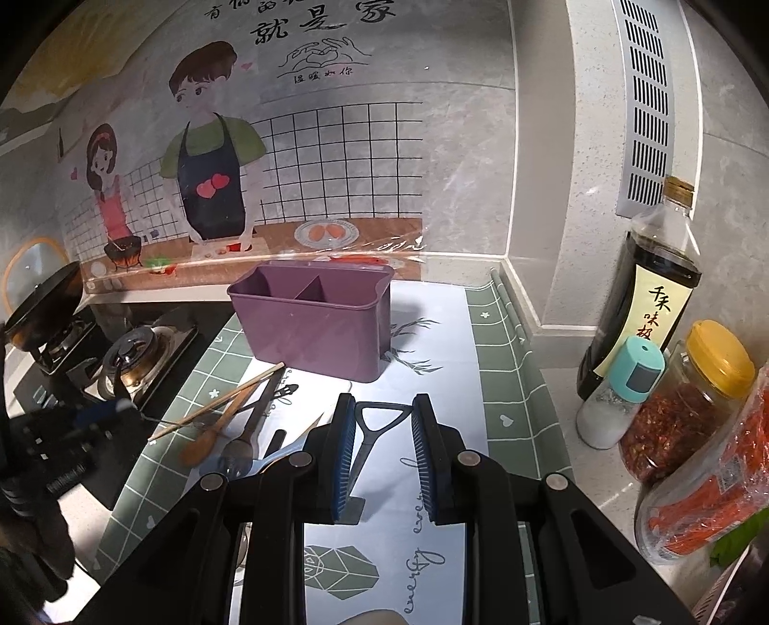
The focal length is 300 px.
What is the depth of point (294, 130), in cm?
38.2
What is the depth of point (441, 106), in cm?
34.0
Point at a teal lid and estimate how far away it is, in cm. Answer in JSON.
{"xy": [637, 368], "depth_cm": 17.9}
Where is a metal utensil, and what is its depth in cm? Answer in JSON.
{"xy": [239, 454], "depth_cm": 25.5}
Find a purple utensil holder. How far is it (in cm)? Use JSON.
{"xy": [318, 318], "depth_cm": 29.2}
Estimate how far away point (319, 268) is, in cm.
35.0
